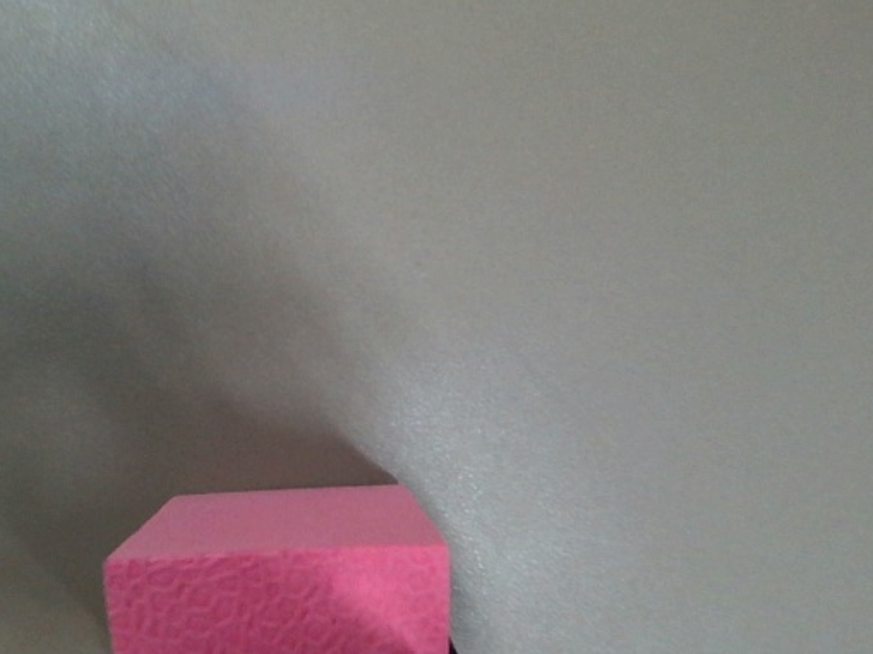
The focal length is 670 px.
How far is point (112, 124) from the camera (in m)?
0.165
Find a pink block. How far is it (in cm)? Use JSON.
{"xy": [276, 618], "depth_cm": 11.5}
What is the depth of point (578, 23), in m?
0.173
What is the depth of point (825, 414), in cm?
18.2
